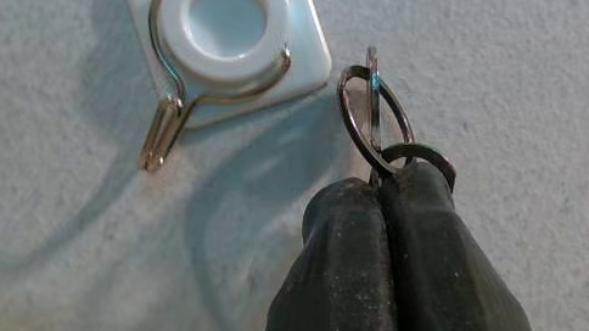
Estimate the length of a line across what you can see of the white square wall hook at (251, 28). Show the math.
Real span ≈ 4.3 cm
Edges: (147, 62), (314, 9)
Apparent span = √((314 − 147)² + (62 − 9)²) = 175 px
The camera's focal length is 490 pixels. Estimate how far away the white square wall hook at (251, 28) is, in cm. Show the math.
Depth = focal length × real span ÷ apparent span = 490 × 4.3 ÷ 175 = 12.0 cm
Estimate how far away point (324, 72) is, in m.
0.12
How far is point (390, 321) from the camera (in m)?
0.06
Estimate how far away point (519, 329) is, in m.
0.06
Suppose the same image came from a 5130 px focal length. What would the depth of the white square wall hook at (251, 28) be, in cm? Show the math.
Depth = focal length × real span ÷ apparent span = 5130 × 4.3 ÷ 175 = 126.1 cm
